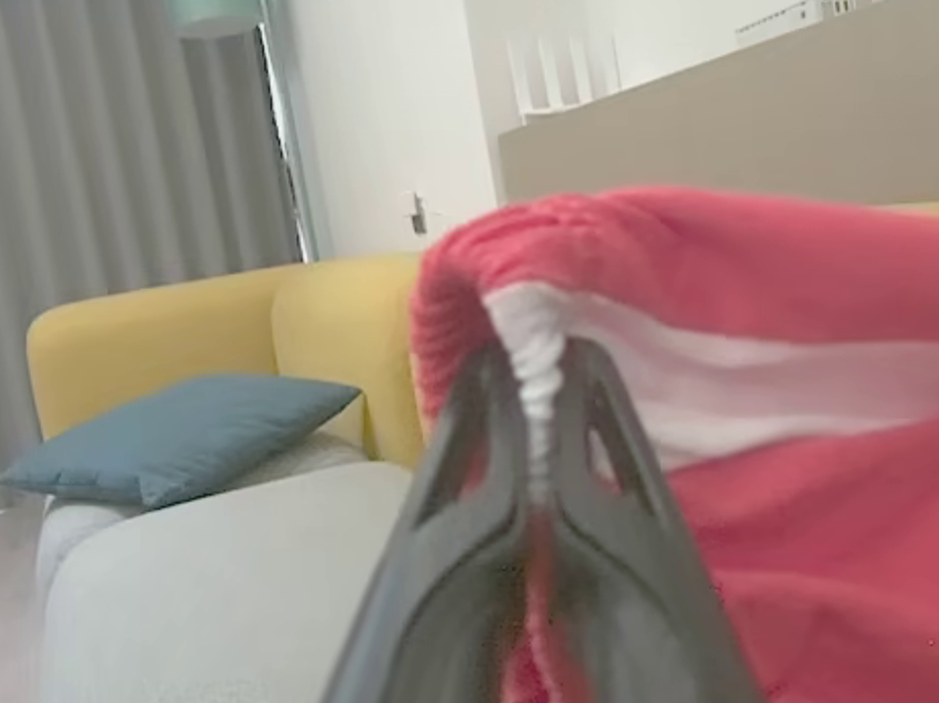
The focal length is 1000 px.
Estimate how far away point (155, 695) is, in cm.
85.7
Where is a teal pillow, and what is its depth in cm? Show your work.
Location: (181, 439)
Endpoints: (51, 494), (335, 384)
Size in pixels = √((335 - 51)² + (494 - 384)²) = 305 px
Real size ≈ 52.1 cm
Distance from the camera = focal length × real size / size in pixels = 1000 × 52.1 / 305 = 170.8 cm
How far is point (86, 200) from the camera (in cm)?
352.6
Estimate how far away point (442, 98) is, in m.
2.20
